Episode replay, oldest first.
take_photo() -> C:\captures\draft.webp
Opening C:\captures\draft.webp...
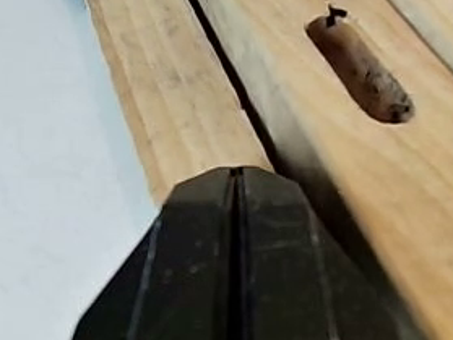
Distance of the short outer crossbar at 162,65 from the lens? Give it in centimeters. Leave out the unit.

11.4

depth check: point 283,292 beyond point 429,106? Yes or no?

no

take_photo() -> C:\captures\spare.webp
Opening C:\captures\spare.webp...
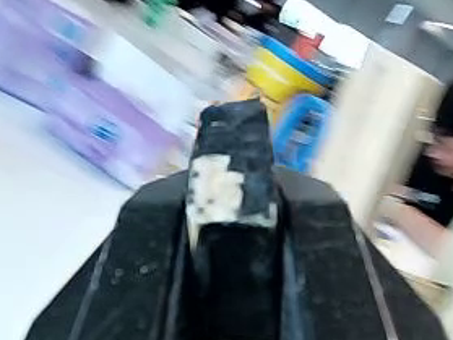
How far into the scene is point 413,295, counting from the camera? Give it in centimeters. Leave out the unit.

6.1

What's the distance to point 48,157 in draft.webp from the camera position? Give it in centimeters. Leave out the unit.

11.3

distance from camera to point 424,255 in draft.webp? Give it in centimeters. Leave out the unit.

7.5

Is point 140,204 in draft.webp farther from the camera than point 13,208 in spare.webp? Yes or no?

no

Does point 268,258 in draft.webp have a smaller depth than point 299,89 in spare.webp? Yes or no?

yes

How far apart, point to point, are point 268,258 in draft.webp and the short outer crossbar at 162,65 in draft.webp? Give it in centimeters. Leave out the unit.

6.1

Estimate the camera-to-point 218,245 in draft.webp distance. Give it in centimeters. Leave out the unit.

7.3

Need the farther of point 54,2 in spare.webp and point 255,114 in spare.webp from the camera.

point 54,2 in spare.webp

